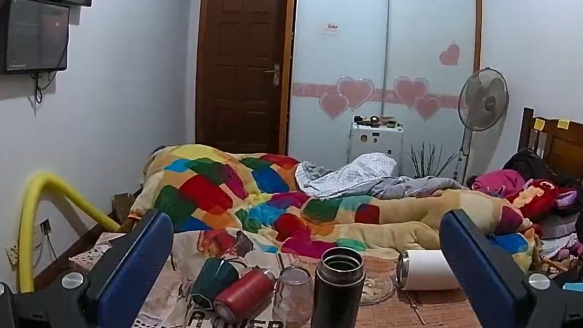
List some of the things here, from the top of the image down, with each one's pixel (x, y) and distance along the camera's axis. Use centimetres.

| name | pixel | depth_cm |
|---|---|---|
| electric fan | [483, 100] | 188.8 |
| colorful patchwork blanket | [200, 187] | 98.7 |
| white cylinder | [417, 270] | 53.8 |
| dark green cup | [216, 274] | 51.9 |
| clear glass cup | [293, 304] | 48.4 |

